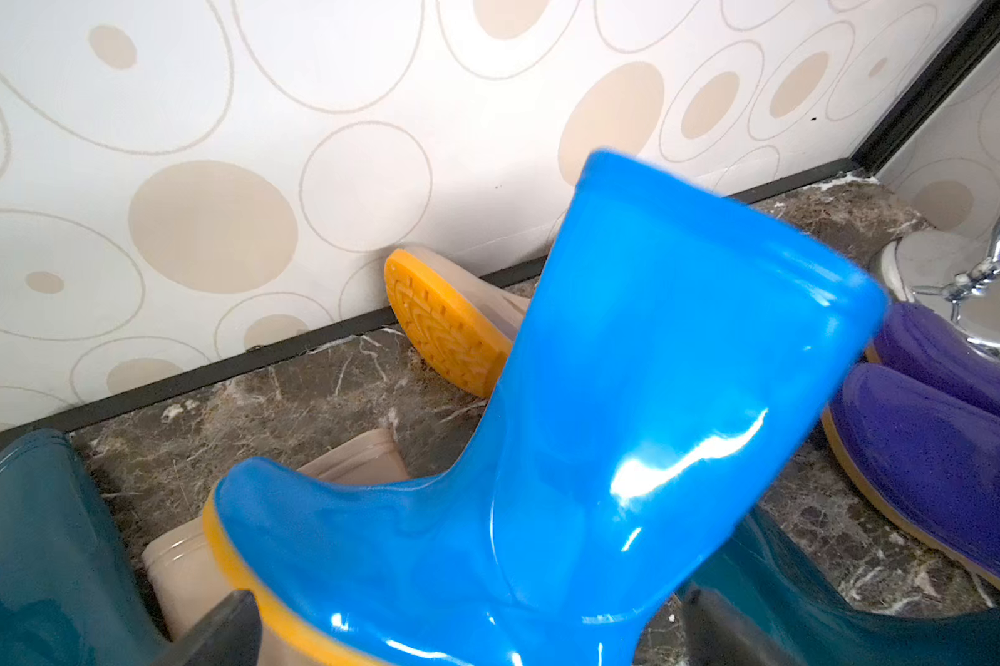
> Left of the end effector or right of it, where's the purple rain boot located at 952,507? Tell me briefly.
Right, no doubt.
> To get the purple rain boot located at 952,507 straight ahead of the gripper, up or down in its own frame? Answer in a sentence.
You'd move down.
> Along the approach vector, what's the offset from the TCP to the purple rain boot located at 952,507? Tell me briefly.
15.4 cm.
